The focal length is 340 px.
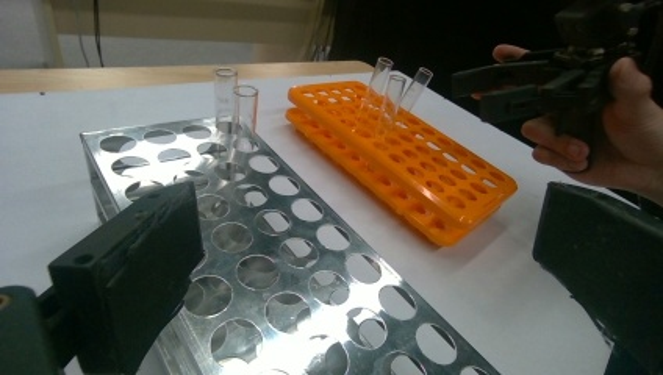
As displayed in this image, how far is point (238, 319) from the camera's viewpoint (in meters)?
0.131

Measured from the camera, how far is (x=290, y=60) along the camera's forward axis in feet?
6.377

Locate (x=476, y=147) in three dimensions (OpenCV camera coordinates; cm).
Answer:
(21.8, -6.0, 51.0)

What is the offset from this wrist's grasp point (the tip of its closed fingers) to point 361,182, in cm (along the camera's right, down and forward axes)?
(2.0, -0.7, 22.5)

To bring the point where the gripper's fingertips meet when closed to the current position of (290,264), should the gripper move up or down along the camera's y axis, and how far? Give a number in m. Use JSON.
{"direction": "down", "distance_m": 0.034}

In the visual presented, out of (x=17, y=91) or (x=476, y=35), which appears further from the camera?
(x=476, y=35)

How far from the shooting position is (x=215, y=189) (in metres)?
0.186

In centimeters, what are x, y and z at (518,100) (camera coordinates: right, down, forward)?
(13.9, -6.5, 25.1)

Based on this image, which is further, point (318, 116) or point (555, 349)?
point (318, 116)

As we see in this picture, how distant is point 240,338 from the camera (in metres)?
0.126

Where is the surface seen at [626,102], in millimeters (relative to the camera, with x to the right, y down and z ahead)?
(220, -64, 251)

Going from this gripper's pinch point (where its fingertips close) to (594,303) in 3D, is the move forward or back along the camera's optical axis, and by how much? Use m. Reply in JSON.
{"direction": "back", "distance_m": 0.037}

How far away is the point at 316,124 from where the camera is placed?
0.385 metres

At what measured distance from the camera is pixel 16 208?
8.97 inches

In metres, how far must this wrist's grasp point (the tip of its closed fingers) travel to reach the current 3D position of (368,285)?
0.068

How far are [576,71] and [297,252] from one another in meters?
0.261

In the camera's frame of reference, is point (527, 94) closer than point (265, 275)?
No

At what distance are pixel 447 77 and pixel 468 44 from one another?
0.132 metres

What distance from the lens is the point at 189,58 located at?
209.5 centimetres

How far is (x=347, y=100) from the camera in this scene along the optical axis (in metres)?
0.410

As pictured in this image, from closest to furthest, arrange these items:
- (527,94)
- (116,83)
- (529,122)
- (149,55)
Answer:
(527,94)
(529,122)
(116,83)
(149,55)

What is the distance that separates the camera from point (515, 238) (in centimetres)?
35.4

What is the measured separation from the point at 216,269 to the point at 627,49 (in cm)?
32.8

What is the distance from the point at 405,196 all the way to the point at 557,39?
98.9cm

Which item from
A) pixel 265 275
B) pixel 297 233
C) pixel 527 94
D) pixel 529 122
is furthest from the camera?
pixel 529 122

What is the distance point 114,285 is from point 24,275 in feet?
0.652
